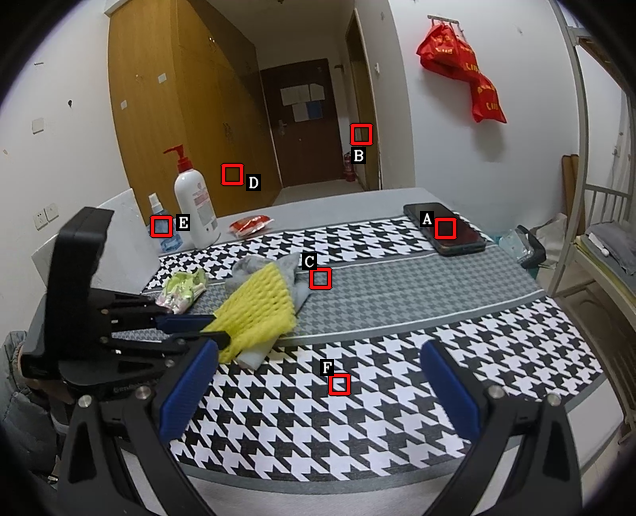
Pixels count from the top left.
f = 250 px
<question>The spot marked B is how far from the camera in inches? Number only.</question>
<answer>96.1</answer>
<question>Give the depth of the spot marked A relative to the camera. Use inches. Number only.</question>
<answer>12.3</answer>
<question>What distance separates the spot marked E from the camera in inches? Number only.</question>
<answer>16.7</answer>
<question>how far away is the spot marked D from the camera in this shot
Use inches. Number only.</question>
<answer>74.2</answer>
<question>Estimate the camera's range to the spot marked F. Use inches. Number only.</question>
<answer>6.6</answer>
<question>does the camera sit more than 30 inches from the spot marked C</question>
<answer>nope</answer>
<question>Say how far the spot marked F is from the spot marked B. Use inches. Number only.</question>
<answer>111.8</answer>
